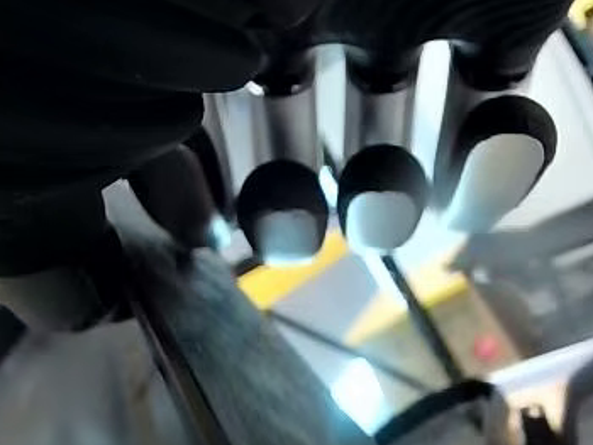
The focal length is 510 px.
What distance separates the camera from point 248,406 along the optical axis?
0.087 m

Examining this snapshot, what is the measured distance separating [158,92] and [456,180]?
0.072 metres

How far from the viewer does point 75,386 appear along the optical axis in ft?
0.501

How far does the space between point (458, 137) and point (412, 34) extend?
0.030 m

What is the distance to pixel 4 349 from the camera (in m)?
0.130

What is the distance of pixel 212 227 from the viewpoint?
11.5 cm

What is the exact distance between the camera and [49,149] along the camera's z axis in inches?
2.56

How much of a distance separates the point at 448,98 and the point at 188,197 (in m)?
0.058

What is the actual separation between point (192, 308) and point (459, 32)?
0.227 ft

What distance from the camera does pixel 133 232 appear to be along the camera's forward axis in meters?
0.097

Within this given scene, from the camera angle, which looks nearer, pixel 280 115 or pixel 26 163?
pixel 26 163

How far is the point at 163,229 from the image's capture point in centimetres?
10.6

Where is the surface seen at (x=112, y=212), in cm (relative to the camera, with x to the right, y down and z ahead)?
(-3.4, -0.2, 9.6)

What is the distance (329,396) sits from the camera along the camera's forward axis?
10.9 centimetres

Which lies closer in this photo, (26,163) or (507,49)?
(26,163)

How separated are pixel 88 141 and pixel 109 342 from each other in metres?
0.106

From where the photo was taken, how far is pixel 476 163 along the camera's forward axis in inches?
4.09

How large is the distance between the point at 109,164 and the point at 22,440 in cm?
11.6

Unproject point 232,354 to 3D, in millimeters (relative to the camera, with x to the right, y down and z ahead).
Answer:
(-12, 25, 97)

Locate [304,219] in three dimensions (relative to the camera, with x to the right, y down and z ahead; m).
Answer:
(0.002, 0.000, 0.110)
